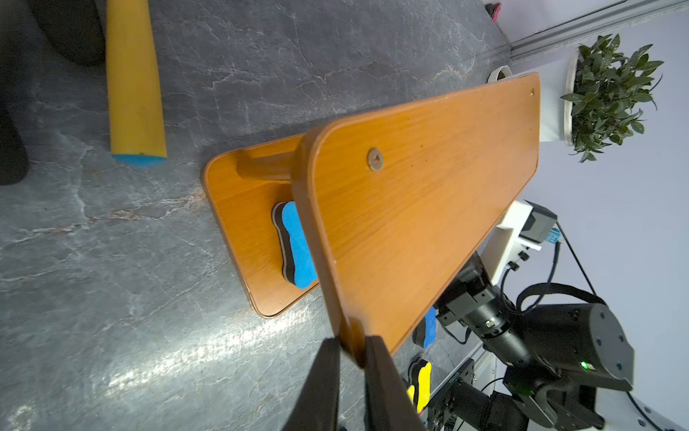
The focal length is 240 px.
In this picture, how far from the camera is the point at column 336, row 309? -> 0.086 m
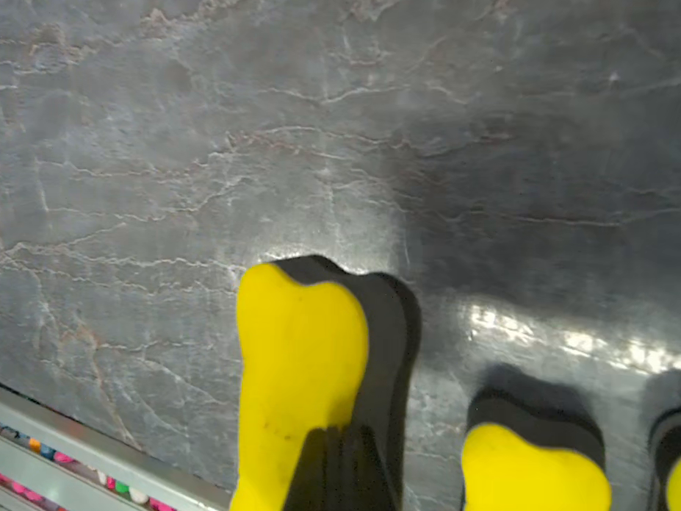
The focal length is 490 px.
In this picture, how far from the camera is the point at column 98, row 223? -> 0.208 m
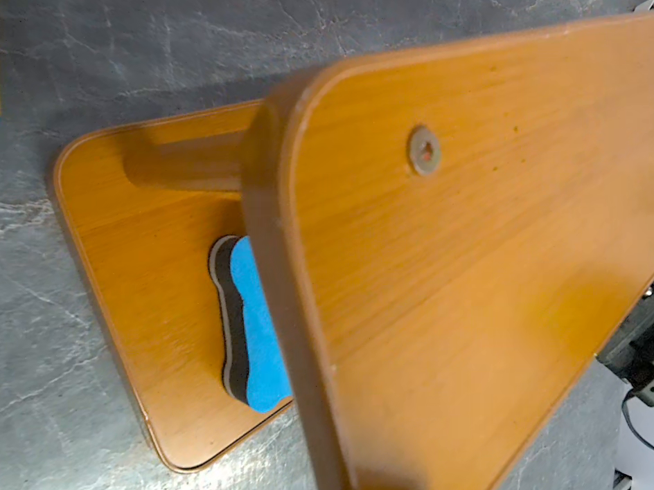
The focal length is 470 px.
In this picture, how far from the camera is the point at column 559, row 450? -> 0.479 m
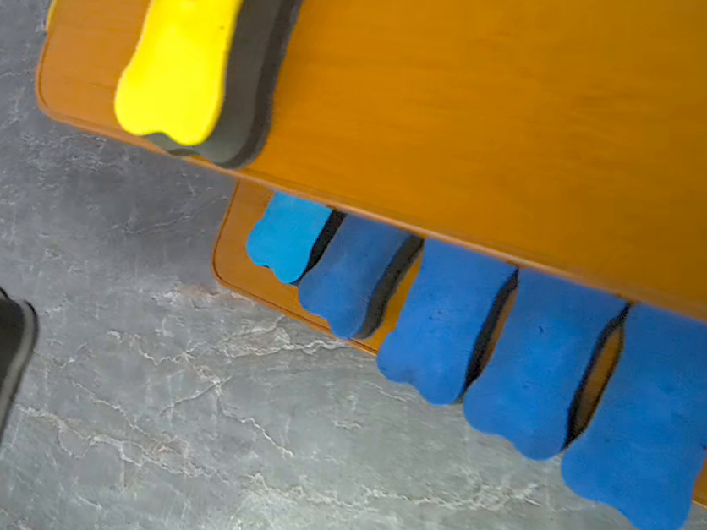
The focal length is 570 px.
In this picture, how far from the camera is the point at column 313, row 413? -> 0.285 m
